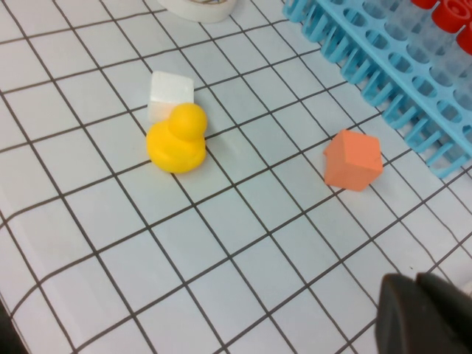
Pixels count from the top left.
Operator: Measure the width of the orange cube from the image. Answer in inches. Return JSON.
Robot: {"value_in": 2.0}
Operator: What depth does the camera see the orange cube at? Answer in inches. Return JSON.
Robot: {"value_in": 14.2}
